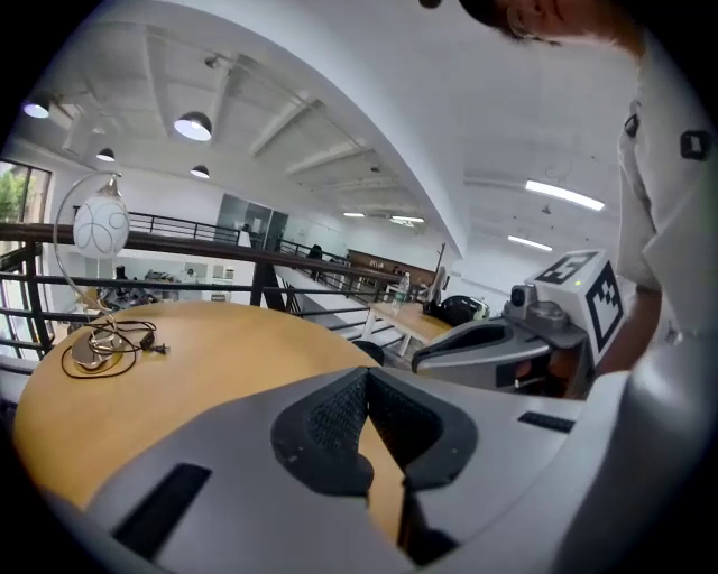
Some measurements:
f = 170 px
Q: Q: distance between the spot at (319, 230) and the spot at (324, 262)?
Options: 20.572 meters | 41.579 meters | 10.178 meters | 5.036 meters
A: 5.036 meters
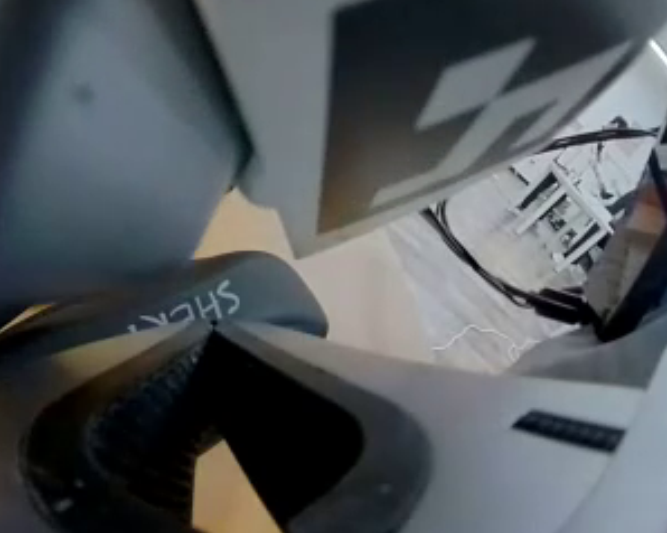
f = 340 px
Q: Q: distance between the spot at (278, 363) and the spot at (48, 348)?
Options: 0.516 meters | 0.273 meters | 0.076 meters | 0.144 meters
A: 0.076 meters
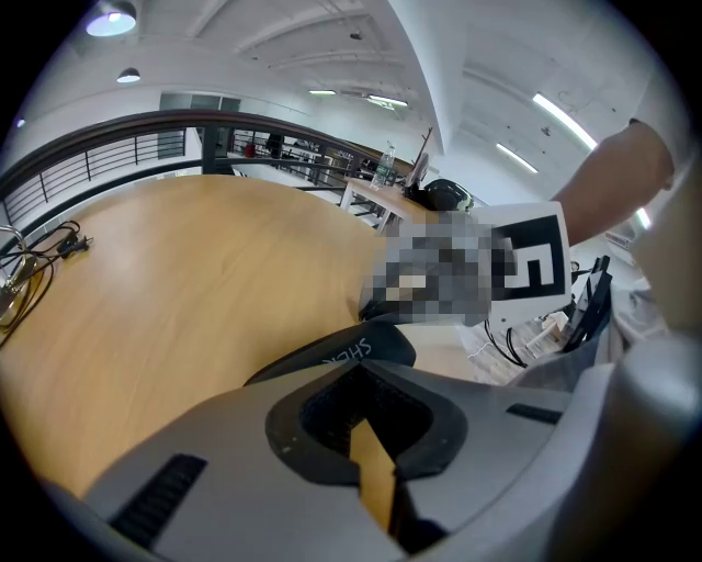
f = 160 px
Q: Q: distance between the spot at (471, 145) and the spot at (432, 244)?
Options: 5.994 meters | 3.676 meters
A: 5.994 meters
